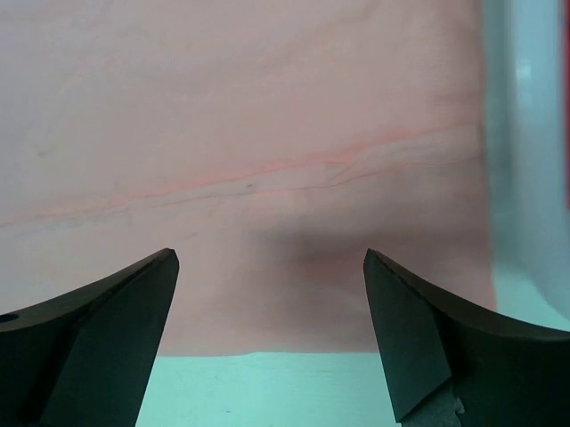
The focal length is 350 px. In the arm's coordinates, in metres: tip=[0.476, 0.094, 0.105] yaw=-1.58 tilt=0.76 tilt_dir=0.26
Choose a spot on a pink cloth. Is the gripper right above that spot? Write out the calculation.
Pink cloth: at (265, 138)
Going straight down, the gripper lands at: (309, 222)
Gap right in the image ≈ -0.030 m
Gap up in the image ≈ 0.055 m
Image right, in the arm's axes = (cos(yaw), sin(yaw)) = (cos(-1.58), sin(-1.58)) = (-0.009, -1.000)
Image up, in the arm's axes = (-sin(yaw), cos(yaw)) = (1.000, -0.009)
Move = gap right * image right + gap up * image up = -0.030 * (-0.009, -1.000) + 0.055 * (1.000, -0.009) = (0.055, 0.030) m
Target = tip + move = (0.476, 0.094) + (0.055, 0.030) = (0.531, 0.124) m
Distance to move = sqrt(0.055^2 + 0.030^2) = 0.063 m
Lined up (within 0.02 m)? 0.063 >= 0.02, so no
